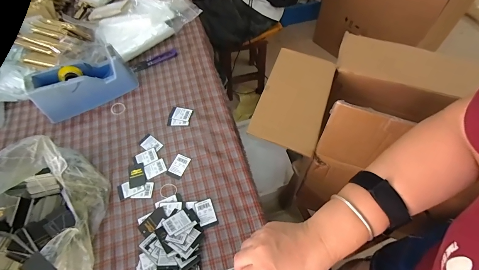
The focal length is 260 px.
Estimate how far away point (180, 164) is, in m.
0.506
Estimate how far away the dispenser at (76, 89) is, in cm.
57.9
